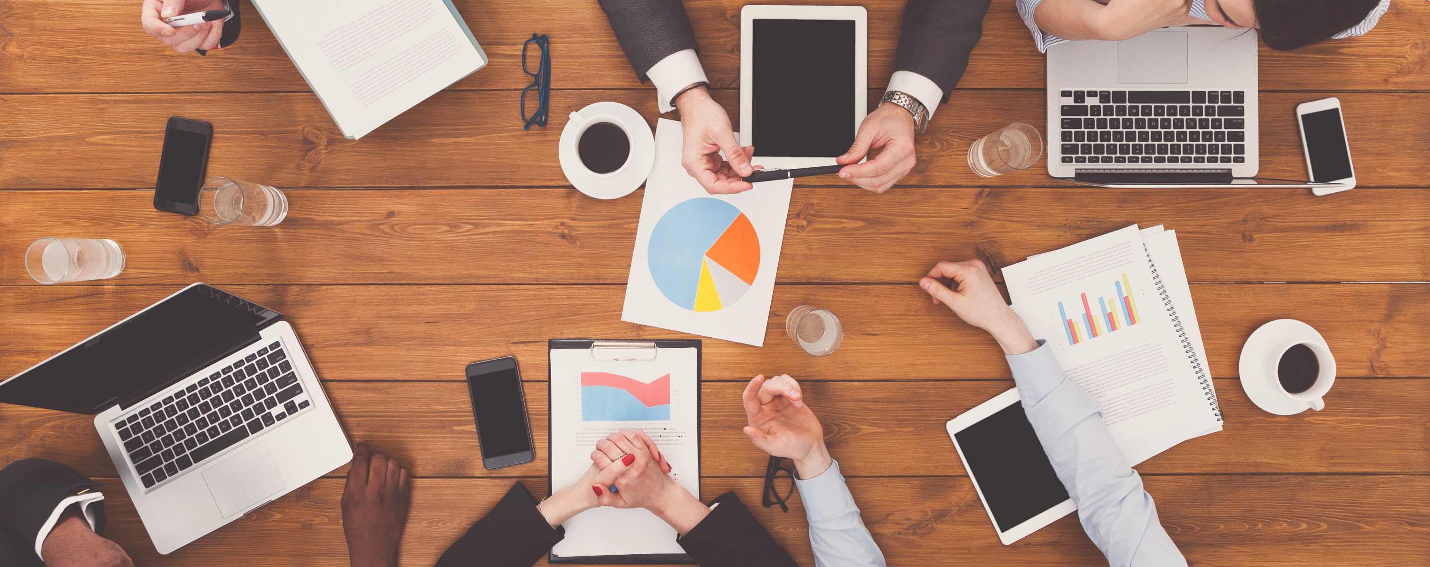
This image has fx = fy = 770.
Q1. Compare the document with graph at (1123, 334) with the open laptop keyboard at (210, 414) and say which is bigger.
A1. the document with graph

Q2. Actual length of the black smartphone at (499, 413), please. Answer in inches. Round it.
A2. 6 inches

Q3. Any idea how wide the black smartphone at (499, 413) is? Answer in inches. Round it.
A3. 3 inches

